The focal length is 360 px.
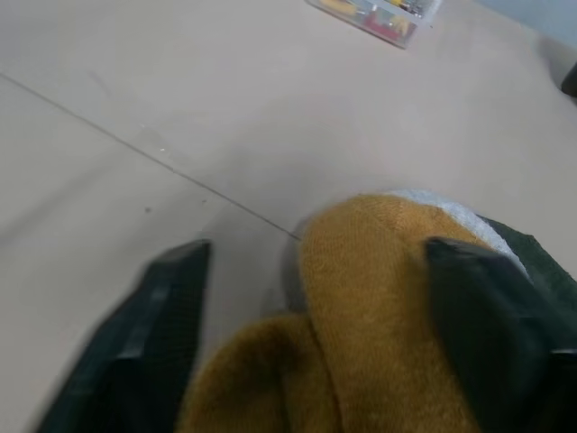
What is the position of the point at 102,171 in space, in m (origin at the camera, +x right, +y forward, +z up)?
(-0.079, 0.155, 0.020)

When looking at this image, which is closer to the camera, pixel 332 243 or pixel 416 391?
pixel 416 391

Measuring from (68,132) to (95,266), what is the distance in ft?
0.245

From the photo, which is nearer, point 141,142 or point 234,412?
point 234,412

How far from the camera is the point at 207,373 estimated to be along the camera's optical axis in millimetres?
88

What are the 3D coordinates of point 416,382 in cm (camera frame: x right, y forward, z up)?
(3.1, 8.0, -3.8)

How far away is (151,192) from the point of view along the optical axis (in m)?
0.155

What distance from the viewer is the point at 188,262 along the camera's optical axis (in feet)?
0.269

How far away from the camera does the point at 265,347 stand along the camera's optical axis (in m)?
0.093

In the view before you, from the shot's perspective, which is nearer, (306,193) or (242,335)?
(242,335)

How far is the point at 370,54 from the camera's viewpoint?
293 mm

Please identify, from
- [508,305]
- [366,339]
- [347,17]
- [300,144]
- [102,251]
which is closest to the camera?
[508,305]

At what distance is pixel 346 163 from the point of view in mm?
200

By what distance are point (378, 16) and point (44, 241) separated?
0.312m

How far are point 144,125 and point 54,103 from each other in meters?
0.043

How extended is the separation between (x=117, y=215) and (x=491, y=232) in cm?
15.1

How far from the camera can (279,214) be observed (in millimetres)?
165

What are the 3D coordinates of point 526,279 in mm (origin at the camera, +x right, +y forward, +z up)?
(48, 69, -12)

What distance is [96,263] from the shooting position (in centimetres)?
12.8

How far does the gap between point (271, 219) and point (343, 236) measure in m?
0.055

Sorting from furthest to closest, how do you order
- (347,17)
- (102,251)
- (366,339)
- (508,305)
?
(347,17) > (102,251) > (366,339) > (508,305)

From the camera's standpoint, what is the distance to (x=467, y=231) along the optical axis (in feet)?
0.432
